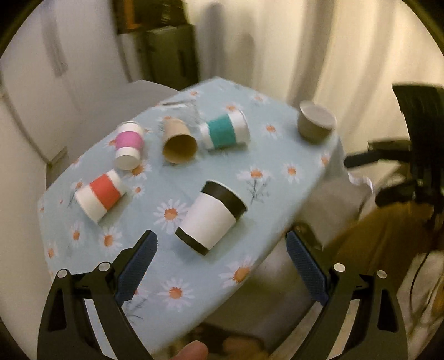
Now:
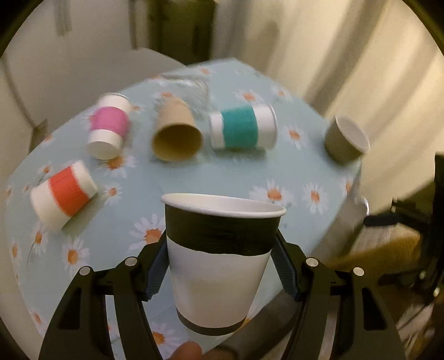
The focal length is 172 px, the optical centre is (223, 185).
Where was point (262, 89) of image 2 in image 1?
[242, 98]
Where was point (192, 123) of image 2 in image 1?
[188, 133]
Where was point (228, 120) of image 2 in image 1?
[212, 127]
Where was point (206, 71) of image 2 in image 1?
[195, 93]
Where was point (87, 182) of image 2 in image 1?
[119, 183]
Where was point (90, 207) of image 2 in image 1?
[121, 203]
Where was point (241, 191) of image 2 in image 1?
[230, 174]
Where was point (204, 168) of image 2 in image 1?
[202, 164]
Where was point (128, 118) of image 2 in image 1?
[141, 138]
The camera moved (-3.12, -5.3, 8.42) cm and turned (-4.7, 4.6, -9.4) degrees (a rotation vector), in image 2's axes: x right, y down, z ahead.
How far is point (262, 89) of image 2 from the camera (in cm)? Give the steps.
Same point in image 1: (242, 98)
Lens distortion: too large to triangulate
Depth by eye ≈ 37.1 cm
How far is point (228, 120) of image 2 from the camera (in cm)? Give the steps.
Same point in image 1: (212, 127)
Lens distortion: small
Without the rotation = (212, 127) rotated by (4.7, -4.6, 9.4) degrees = (209, 108)
Disparity in x = 209 − 228 = -19 px
Pixels from centre = 209 − 223 = -14 px
Depth = (focal length × move right − pixels from centre × move ahead) / disparity = (172 × (-3.12) − (-14) × 8.42) / (-19) = (-536.64 − (-117.88)) / (-19) = -418.76 / (-19) = 22.0 cm
